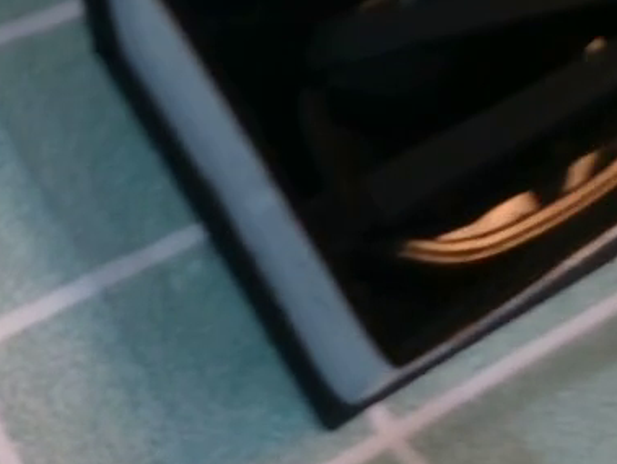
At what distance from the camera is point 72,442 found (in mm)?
141

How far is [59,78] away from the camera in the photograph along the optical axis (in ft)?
0.52

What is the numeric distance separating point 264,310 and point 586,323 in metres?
0.05

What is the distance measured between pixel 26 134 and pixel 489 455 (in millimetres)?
86

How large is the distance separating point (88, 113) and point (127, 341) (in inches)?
1.46

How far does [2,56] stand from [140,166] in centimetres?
2.8

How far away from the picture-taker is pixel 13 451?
14.0 centimetres

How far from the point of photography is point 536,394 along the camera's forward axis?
15.0cm

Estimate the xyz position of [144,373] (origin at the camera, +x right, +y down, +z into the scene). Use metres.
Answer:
(-0.024, 0.021, 0.145)

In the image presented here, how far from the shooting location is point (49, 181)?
153mm

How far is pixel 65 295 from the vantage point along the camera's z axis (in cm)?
14.8

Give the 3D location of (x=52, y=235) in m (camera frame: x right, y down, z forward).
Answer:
(-0.038, 0.001, 0.151)

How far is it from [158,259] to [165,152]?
0.02m

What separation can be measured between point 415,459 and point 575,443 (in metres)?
0.03

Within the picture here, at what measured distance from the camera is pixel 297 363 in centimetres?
14.6

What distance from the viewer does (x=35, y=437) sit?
5.55 inches

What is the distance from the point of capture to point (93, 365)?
5.71 inches

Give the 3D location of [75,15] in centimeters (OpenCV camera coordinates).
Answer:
(-3.7, -3.4, 16.2)
